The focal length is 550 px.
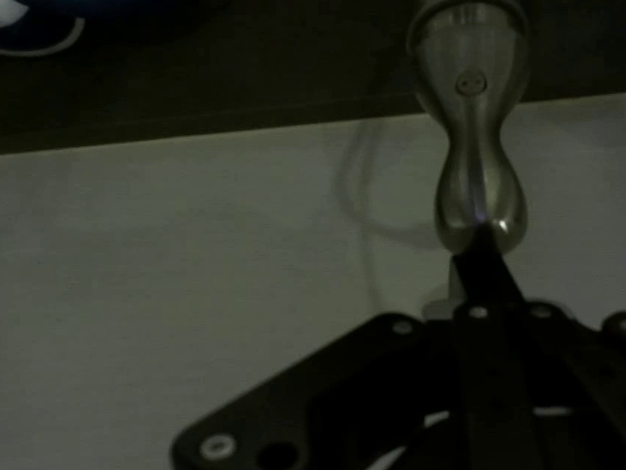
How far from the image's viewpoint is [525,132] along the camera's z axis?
12.27 inches

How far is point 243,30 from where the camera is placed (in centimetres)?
37.2

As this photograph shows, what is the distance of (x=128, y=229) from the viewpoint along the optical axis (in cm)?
36.7

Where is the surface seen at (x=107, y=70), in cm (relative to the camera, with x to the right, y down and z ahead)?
(-13.8, -11.2, 39.3)

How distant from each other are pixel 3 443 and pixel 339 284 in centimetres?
21.4

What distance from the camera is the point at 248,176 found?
35.6 centimetres

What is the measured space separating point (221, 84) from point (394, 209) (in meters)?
0.143

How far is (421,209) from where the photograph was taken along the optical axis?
1.047 feet

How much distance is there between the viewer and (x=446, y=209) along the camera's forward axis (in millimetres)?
174

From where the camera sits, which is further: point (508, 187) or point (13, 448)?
point (13, 448)

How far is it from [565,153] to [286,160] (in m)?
0.170

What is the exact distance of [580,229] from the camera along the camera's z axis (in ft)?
0.950

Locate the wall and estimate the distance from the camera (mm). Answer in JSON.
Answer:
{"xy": [124, 302], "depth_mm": 351}

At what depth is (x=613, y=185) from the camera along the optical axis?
0.290 meters

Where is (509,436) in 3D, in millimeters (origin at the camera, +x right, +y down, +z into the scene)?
(28, 29, 76)

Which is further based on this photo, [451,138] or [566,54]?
[566,54]

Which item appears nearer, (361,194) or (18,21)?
(361,194)

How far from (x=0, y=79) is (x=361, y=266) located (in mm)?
294
